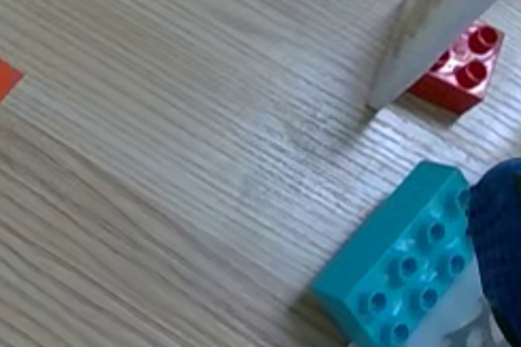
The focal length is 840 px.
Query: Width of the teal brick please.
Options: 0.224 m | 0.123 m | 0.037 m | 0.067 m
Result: 0.037 m
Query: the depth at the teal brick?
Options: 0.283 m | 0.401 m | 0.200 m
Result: 0.283 m
